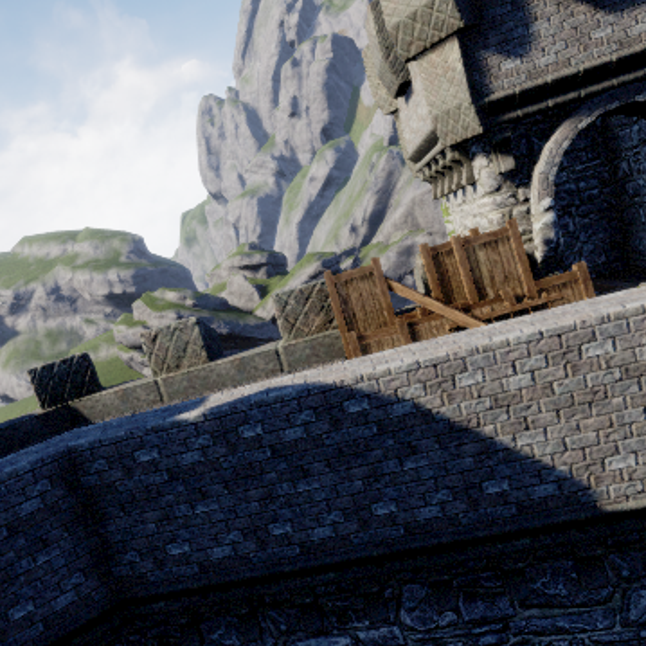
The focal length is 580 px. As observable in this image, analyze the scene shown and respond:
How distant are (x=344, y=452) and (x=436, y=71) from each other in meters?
7.52

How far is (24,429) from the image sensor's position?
444 inches

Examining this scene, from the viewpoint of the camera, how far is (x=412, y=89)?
13.6 metres

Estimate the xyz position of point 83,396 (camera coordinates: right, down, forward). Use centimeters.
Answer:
(-539, 168, 1219)

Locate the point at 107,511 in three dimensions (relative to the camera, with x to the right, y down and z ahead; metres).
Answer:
(-3.24, 2.84, 8.06)

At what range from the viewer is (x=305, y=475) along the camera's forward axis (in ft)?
26.0

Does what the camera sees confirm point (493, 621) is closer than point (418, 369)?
No

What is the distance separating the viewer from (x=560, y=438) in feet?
25.5

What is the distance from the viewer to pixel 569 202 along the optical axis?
52.1ft

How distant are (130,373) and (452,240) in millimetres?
63768

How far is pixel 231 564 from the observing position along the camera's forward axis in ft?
26.6

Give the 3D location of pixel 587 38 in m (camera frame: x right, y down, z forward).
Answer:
(4.44, -4.84, 11.14)

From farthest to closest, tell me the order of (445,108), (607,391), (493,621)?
(445,108)
(493,621)
(607,391)

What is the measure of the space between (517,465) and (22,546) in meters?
6.82

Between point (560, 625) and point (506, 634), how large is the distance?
75cm

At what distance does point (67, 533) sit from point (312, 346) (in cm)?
584

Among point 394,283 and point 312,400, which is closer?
point 312,400

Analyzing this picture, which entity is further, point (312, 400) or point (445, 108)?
point (445, 108)

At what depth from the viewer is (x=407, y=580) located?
8.60 meters

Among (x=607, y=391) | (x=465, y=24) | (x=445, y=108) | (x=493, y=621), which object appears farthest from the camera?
(x=445, y=108)

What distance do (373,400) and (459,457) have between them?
1361mm

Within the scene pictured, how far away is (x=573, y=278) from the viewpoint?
1136 centimetres

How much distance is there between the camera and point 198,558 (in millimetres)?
8118
